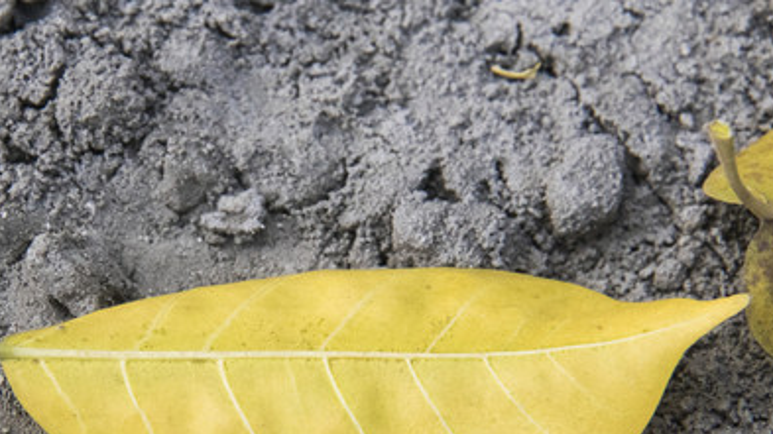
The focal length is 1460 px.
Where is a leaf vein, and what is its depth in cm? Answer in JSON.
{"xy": [321, 356], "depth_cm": 24.6}
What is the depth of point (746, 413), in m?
0.26
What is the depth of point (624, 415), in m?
0.24
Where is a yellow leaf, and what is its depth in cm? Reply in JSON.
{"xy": [355, 397], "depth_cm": 24.5}
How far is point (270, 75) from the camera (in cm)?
28.1
